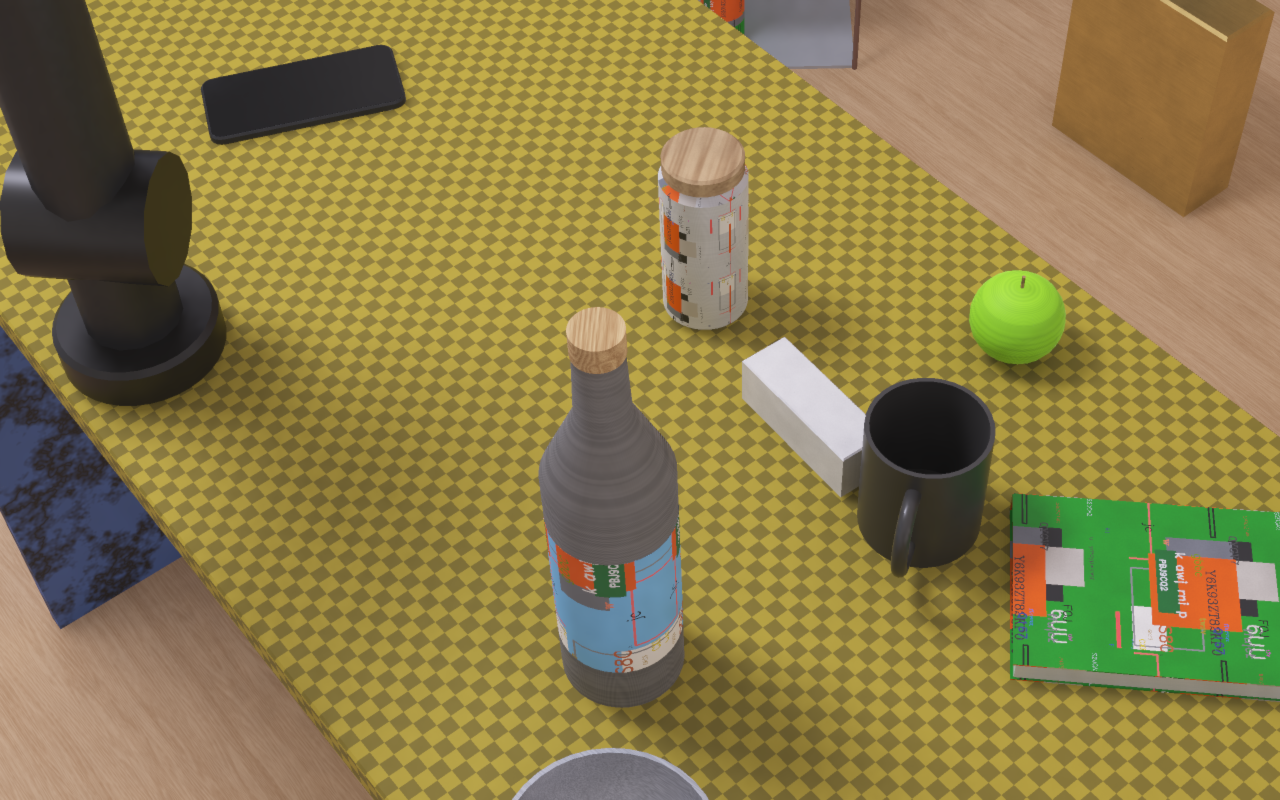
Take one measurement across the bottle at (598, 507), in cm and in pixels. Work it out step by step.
Physical span ≈ 7.3 cm
Opposite edges: (543, 510), (678, 504)
Span in the image = √((678 - 543)² + (510 - 504)²) = 135 px
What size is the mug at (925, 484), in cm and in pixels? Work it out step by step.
Physical span ≈ 12.0 cm
Opposite edges: (918, 567), (934, 378)
Span in the image = √((934 - 918)² + (567 - 378)²) = 190 px
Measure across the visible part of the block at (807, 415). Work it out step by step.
Physical span ≈ 5.0 cm
Opposite edges: (784, 440), (836, 387)
Span in the image = √((836 - 784)² + (440 - 387)²) = 74 px
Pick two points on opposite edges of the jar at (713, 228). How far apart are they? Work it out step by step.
Physical span ≈ 5.9 cm
Opposite edges: (660, 228), (747, 228)
Span in the image = 747 - 660 = 87 px
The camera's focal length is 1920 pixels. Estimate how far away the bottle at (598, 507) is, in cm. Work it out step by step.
Depth = focal length · physical span / span in the image = 1920 · 7.3 / 135 = 103.8 cm
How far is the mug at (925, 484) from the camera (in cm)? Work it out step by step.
Depth = focal length · physical span / span in the image = 1920 · 12.0 / 190 = 121.3 cm
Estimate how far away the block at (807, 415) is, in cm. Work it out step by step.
Depth = focal length · physical span / span in the image = 1920 · 5.0 / 74 = 129.7 cm
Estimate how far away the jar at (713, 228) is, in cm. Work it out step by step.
Depth = focal length · physical span / span in the image = 1920 · 5.9 / 87 = 130.2 cm
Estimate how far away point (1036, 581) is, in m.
1.193
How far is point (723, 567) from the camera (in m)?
1.230
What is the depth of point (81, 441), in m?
2.104
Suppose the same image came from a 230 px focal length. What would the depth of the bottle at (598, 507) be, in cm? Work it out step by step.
Depth = focal length · physical span / span in the image = 230 · 7.3 / 135 = 12.4 cm
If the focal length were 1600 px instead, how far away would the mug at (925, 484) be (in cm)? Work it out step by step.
Depth = focal length · physical span / span in the image = 1600 · 12.0 / 190 = 101.1 cm
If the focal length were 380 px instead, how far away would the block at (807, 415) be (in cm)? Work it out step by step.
Depth = focal length · physical span / span in the image = 380 · 5.0 / 74 = 25.7 cm
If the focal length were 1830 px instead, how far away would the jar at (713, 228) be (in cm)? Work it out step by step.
Depth = focal length · physical span / span in the image = 1830 · 5.9 / 87 = 124.1 cm
